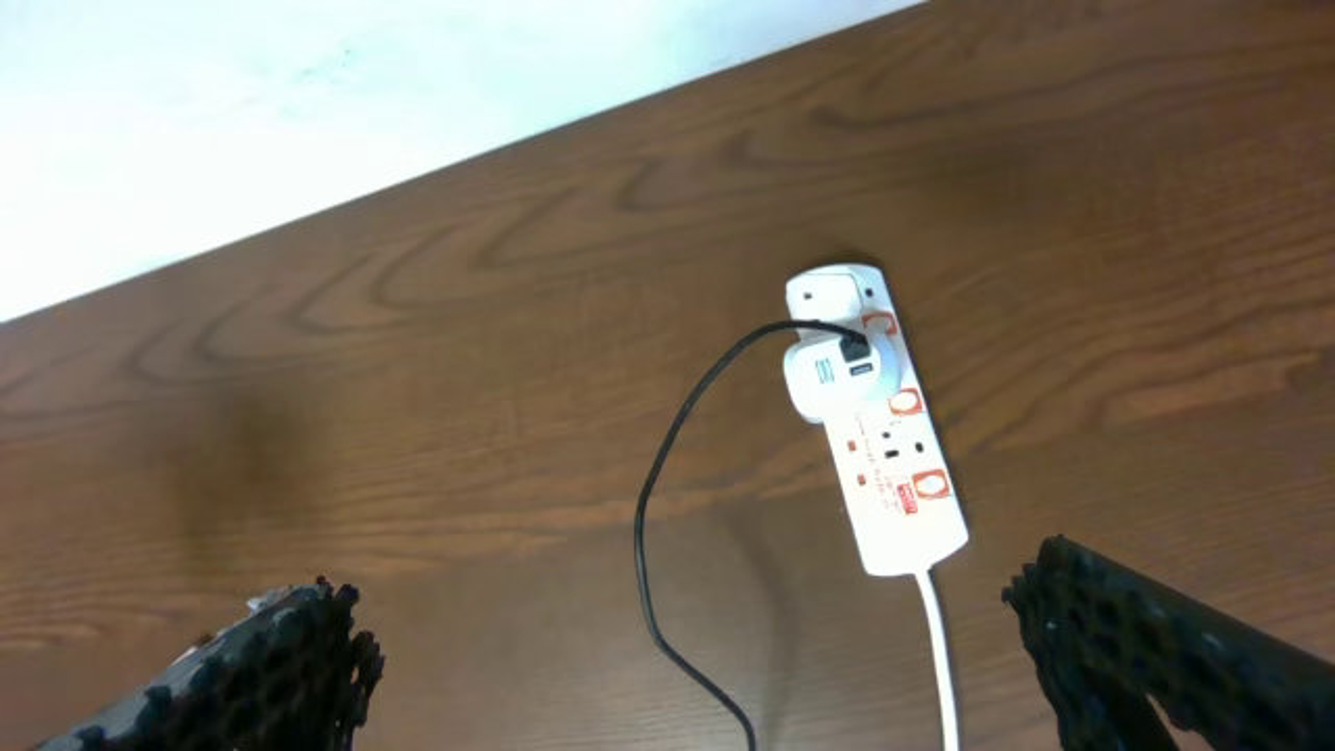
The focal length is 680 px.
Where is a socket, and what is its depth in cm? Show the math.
Position in the image: (887, 447)
Opposite edges: (827, 433), (924, 401)
Apparent size = sqrt((924 - 827)^2 + (433 - 401)^2) = 102 px
Physical size ≈ 6.5 cm
Depth = focal length * physical size / apparent size = 680 * 6.5 / 102 = 43.3 cm
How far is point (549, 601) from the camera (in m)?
0.490
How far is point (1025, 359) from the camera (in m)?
0.449
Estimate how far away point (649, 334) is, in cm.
52.5
